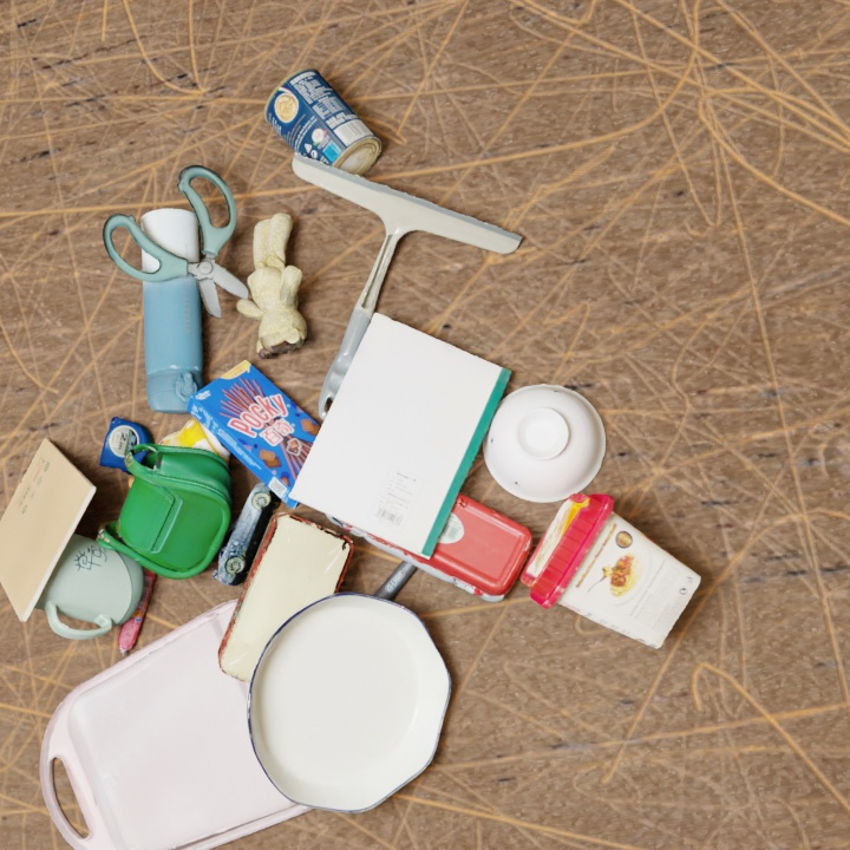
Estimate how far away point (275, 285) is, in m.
1.112
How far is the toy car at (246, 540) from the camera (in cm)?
111.4
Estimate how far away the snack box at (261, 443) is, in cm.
111.2
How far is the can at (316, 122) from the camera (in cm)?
114.3
